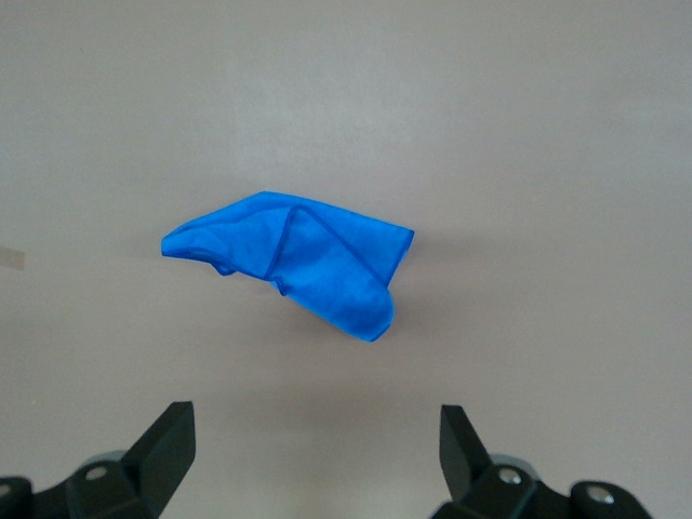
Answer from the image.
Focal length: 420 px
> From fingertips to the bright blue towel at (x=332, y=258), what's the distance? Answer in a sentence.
I estimate 348 mm.
